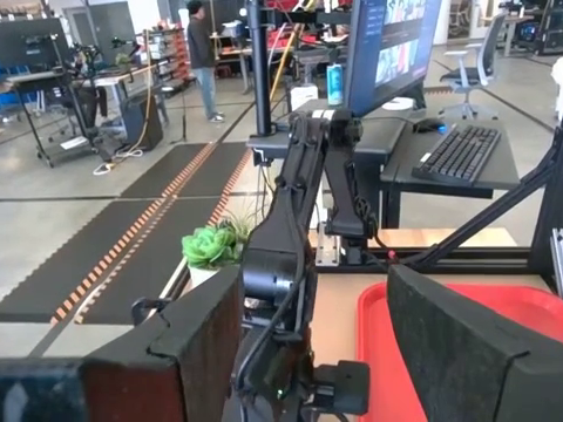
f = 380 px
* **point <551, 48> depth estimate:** 558cm
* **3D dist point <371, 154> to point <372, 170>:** 6cm
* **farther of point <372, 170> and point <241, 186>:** point <241, 186>
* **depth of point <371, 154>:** 117cm
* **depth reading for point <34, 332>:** 206cm
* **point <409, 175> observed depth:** 110cm
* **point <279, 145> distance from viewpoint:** 124cm
